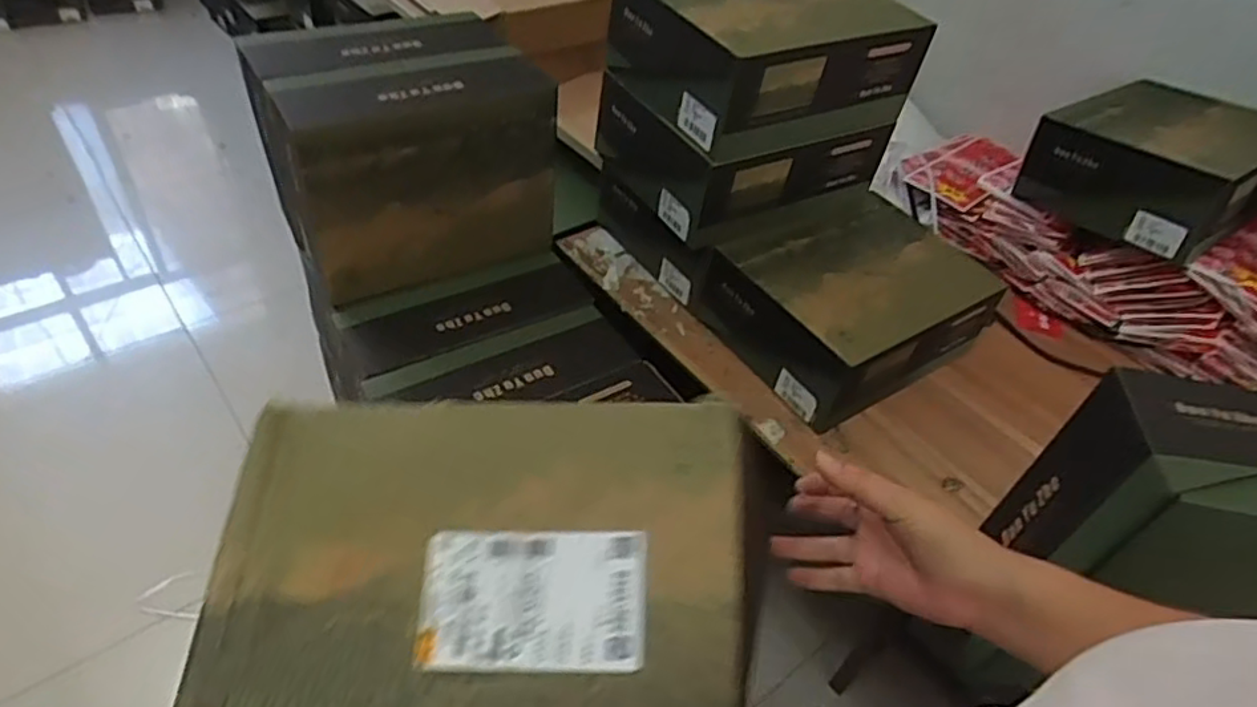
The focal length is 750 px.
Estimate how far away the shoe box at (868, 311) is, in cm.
102.6
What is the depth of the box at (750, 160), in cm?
104.4
